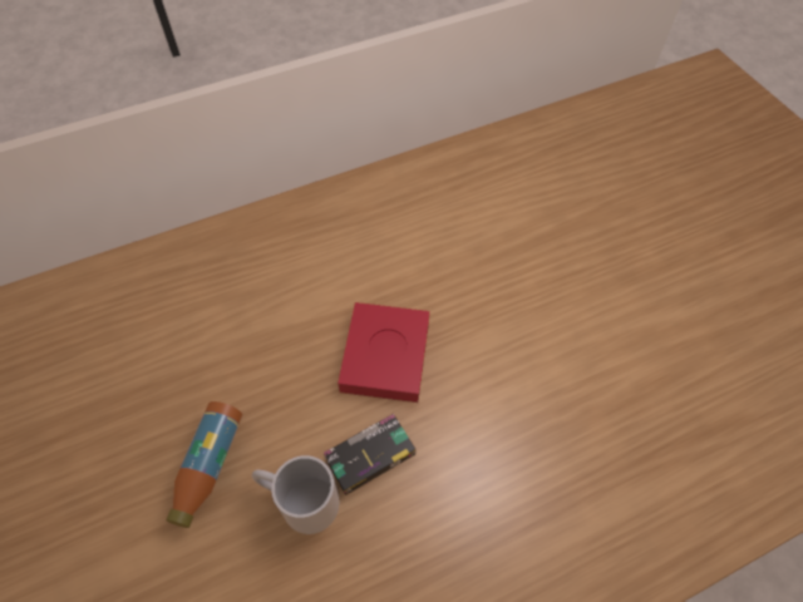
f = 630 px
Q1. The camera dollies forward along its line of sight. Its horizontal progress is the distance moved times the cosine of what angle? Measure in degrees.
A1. 57°

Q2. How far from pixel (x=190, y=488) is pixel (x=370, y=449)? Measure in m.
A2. 0.227 metres

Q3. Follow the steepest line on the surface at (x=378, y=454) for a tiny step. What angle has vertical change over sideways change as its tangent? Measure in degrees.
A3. 0°

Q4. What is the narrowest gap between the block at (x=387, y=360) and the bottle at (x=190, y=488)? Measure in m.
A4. 0.133 metres

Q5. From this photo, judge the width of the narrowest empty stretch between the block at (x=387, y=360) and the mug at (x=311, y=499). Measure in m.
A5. 0.122 metres

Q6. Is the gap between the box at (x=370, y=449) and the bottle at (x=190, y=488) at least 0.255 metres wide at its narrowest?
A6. no

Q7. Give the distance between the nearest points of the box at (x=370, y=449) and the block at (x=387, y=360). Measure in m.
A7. 0.030 metres

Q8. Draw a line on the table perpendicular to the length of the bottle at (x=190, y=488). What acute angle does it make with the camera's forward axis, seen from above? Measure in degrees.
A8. 77°

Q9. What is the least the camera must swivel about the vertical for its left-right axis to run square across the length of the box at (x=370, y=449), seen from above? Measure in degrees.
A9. 59°

